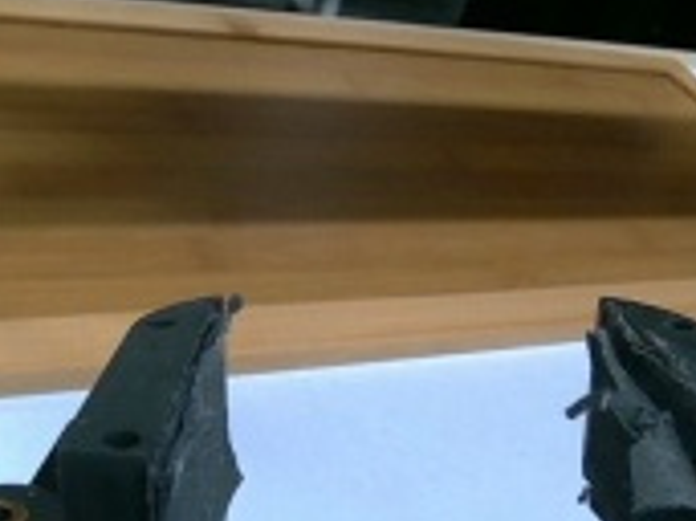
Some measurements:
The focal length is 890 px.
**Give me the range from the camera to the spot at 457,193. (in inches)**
I'd say 14.7 in.

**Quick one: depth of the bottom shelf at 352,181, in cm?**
Estimated at 35.6 cm.

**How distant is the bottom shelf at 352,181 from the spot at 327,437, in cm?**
Close to 13.3 cm.

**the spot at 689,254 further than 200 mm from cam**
yes

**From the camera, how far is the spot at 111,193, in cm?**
30.5 cm, roughly.

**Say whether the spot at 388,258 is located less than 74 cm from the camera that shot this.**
yes

